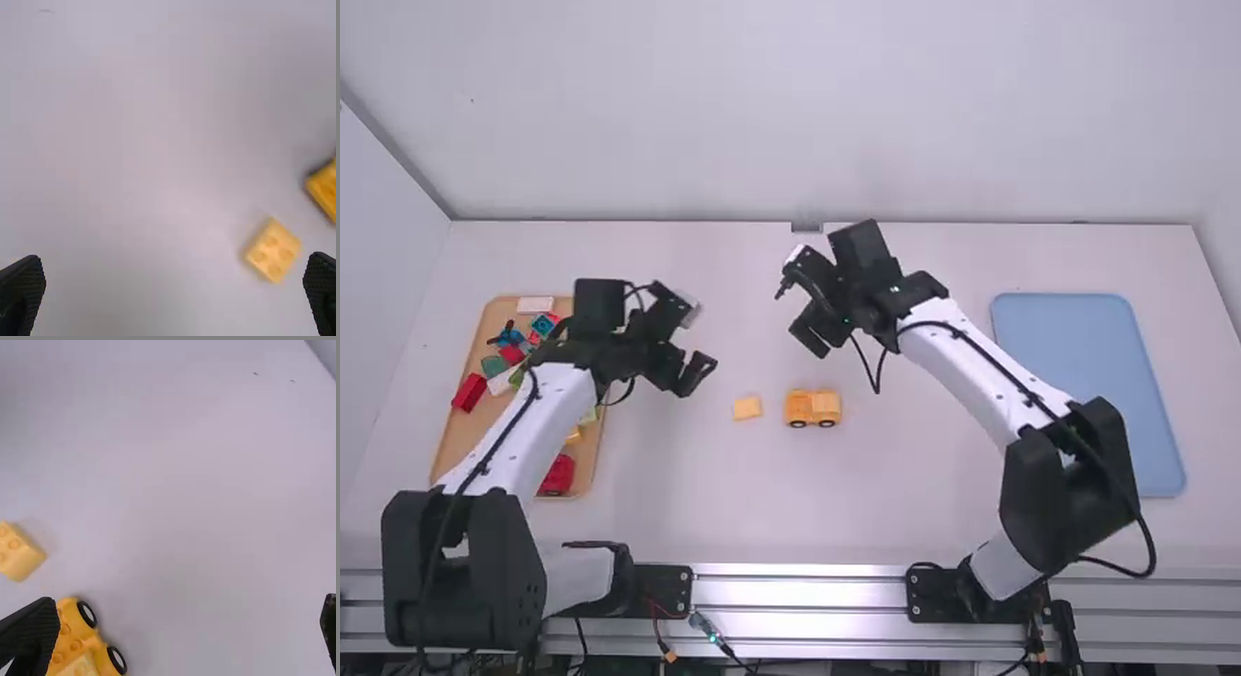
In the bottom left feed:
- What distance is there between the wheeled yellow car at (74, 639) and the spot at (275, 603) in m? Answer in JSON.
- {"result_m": 0.193}
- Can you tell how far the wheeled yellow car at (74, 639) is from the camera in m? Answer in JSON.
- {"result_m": 0.228}
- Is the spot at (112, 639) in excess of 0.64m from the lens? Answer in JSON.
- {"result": false}
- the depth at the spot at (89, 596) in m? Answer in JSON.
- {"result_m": 0.265}
